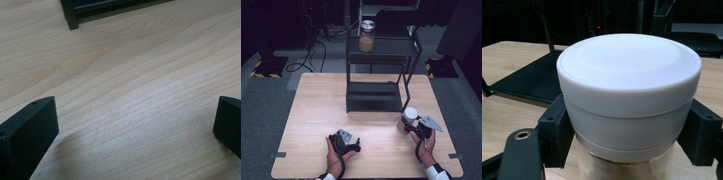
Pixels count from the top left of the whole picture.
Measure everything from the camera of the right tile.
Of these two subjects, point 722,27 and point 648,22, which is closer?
point 722,27

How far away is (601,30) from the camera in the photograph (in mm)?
2127

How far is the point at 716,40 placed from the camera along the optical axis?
90.9cm

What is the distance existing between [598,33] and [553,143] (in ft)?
7.298

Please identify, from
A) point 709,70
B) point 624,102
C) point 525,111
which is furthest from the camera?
point 709,70

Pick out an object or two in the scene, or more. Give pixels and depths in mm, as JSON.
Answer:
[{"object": "wide white plastic lid", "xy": [629, 97], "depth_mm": 49}]

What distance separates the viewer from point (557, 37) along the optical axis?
1.660 m

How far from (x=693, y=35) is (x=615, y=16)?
4.362 ft

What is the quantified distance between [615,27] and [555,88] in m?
2.127

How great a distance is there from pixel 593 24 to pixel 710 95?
2.088m

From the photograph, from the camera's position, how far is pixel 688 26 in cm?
145.8

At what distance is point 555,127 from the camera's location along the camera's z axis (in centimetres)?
6.7

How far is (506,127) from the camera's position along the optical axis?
20.8cm

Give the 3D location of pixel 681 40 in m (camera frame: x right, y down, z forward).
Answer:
(0.468, -0.295, 0.944)

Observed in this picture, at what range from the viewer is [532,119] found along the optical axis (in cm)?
21.5

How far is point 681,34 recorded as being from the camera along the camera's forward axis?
1.035 m

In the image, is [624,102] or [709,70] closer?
[624,102]

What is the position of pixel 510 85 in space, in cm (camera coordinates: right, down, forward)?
(-14.9, -0.7, 26.8)
